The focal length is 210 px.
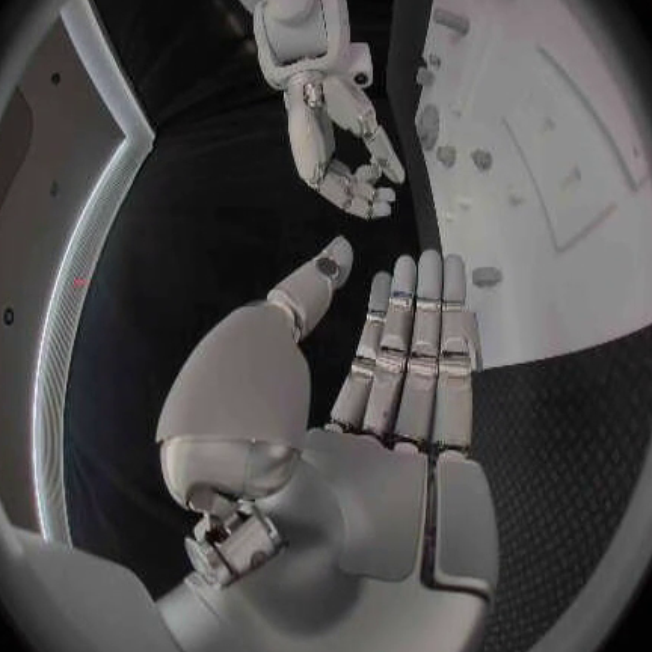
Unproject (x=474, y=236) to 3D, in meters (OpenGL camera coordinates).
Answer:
(0.140, 0.065, -0.158)

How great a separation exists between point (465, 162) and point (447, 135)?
5.1 centimetres

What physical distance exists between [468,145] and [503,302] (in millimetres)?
129

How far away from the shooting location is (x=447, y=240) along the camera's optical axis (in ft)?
0.675

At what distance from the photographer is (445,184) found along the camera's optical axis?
0.644ft

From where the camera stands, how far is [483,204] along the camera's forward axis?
0.140 meters

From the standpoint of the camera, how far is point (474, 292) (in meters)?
0.165

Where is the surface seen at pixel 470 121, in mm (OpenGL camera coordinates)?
(144, 158, -134)

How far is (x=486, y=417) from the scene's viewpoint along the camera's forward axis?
0.143m

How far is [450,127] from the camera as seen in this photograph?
0.550 ft

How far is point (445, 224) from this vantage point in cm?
20.5

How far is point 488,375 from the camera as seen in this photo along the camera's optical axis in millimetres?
148

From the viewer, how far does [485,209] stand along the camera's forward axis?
139 millimetres

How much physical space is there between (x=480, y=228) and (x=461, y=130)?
0.306ft

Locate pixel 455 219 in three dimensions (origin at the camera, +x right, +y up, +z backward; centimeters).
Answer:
(14.0, 9.0, -18.7)
